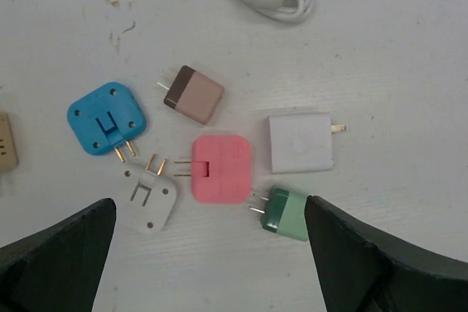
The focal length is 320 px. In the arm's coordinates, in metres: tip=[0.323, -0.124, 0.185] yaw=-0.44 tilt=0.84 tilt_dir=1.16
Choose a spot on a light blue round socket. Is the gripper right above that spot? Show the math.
Light blue round socket: at (104, 119)
Where the gripper would land: (222, 172)
Gap right in the picture ≈ -0.112 m
Gap up in the picture ≈ 0.049 m
Picture right, in the arm's axes = (cos(yaw), sin(yaw)) = (cos(-0.44), sin(-0.44)) = (0.905, -0.426)
Picture up, in the arm's axes = (-sin(yaw), cos(yaw)) = (0.426, 0.905)
Move = gap right × picture right + gap up × picture up = -0.112 × (0.905, -0.426) + 0.049 × (0.426, 0.905) = (-0.080, 0.092) m
Goal = tip + move = (0.323, -0.124) + (-0.080, 0.092) = (0.243, -0.032) m
Distance to move = √((-0.080)² + 0.092²) = 0.122 m
Lined up (within 0.02 m)? 0.122 ≥ 0.02, so no
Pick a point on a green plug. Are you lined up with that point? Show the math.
Green plug: at (283, 218)
Where the gripper would land: (222, 172)
Gap right in the picture ≈ 0.056 m
Gap up in the picture ≈ -0.041 m
Picture right, in the arm's axes = (cos(yaw), sin(yaw)) = (cos(-0.44), sin(-0.44)) = (0.905, -0.426)
Picture up, in the arm's axes = (-sin(yaw), cos(yaw)) = (0.426, 0.905)
Move = gap right × picture right + gap up × picture up = 0.056 × (0.905, -0.426) + (-0.041) × (0.426, 0.905) = (0.033, -0.061) m
Goal = tip + move = (0.323, -0.124) + (0.033, -0.061) = (0.356, -0.185) m
Distance to move = √(0.033² + (-0.061)²) = 0.069 m
Lined up (within 0.02 m)? 0.069 ≥ 0.02, so no
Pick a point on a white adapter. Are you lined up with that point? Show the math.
White adapter: at (300, 136)
Where the gripper would land: (222, 172)
Gap right in the picture ≈ 0.070 m
Gap up in the picture ≈ 0.033 m
Picture right, in the arm's axes = (cos(yaw), sin(yaw)) = (cos(-0.44), sin(-0.44)) = (0.905, -0.426)
Picture up, in the arm's axes = (-sin(yaw), cos(yaw)) = (0.426, 0.905)
Move = gap right × picture right + gap up × picture up = 0.070 × (0.905, -0.426) + 0.033 × (0.426, 0.905) = (0.077, 0.000) m
Goal = tip + move = (0.323, -0.124) + (0.077, 0.000) = (0.400, -0.124) m
Distance to move = √(0.077² + 0.000²) = 0.077 m
Lined up (within 0.02 m)? 0.077 ≥ 0.02, so no
